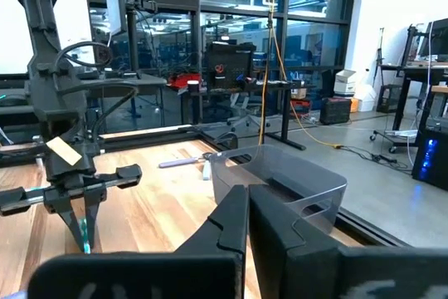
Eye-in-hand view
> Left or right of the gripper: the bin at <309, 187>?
I'd say right.
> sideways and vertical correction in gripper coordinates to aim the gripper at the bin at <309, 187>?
It's 5.4in to the right and 6.4in down in the gripper's frame.
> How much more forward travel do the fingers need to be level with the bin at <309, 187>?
The bin at <309, 187> is 12.1in ahead.
